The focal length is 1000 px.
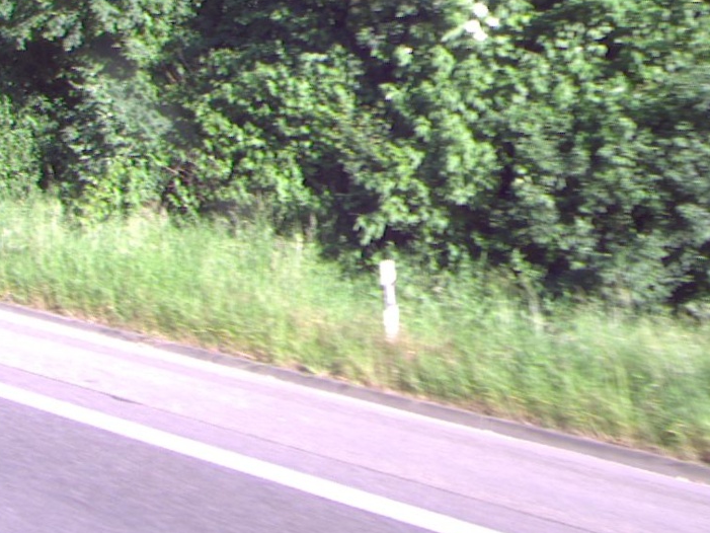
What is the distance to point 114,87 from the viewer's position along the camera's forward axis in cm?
1558

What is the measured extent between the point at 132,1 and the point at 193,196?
2.99 metres

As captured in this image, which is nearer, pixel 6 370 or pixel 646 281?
pixel 6 370

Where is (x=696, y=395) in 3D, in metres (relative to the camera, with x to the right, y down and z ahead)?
(2.73, 0.99, 8.05)

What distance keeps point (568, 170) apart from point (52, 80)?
10893 millimetres

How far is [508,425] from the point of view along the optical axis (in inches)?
332

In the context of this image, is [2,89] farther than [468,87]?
Yes

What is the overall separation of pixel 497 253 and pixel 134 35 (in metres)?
6.96

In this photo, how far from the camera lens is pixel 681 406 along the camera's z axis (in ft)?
26.6

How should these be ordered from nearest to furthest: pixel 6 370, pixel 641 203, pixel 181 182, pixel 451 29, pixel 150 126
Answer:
pixel 6 370
pixel 641 203
pixel 451 29
pixel 150 126
pixel 181 182

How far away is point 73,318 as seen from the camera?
36.6ft

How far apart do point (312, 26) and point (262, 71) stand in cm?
100

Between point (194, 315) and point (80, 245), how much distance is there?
8.64 feet

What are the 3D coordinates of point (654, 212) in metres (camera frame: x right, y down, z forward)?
(3.40, -0.60, 11.30)

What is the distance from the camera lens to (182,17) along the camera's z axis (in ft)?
51.6

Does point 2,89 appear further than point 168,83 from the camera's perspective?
Yes

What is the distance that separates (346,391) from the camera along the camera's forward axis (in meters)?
9.26

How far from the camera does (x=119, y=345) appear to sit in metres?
10.2

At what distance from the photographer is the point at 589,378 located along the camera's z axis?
27.9ft

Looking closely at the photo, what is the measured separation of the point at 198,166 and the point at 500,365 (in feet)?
25.8

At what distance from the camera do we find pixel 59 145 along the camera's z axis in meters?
16.7

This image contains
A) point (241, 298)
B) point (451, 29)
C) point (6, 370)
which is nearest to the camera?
point (6, 370)

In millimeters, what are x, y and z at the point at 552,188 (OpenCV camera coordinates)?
(2282, -864, 11513)
